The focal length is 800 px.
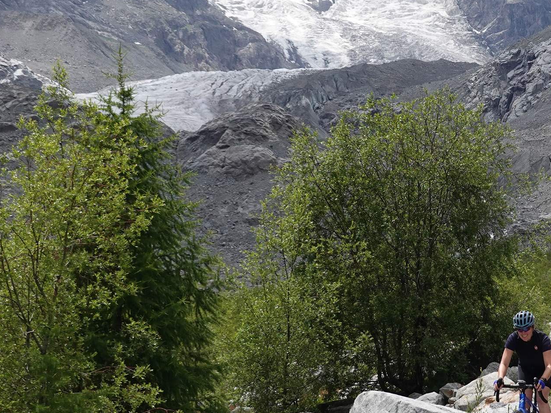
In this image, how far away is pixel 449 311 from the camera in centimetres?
2686

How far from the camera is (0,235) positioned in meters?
16.2

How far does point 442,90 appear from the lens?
2886 centimetres

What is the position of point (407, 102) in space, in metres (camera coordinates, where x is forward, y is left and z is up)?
(27.57, -4.62, 3.63)

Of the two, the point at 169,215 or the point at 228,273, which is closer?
the point at 169,215

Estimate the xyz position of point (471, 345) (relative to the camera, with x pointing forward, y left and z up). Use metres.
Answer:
(27.87, -6.91, -4.89)

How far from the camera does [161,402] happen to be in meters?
18.9

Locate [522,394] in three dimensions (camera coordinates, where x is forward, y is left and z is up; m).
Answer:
(11.62, -3.64, -2.78)

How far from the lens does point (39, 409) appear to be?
50.5 feet

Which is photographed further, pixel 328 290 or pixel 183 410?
pixel 328 290

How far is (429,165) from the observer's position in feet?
90.9

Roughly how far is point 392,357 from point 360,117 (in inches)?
346

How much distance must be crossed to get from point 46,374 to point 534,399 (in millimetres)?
8997

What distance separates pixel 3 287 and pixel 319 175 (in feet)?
45.6

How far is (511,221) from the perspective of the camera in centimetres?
2890

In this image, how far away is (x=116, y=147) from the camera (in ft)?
62.5

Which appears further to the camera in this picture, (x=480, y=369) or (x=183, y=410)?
(x=480, y=369)

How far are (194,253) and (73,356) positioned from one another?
201 inches

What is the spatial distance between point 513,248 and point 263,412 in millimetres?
10275

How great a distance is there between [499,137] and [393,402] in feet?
49.2

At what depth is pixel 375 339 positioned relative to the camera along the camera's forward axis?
27.9m
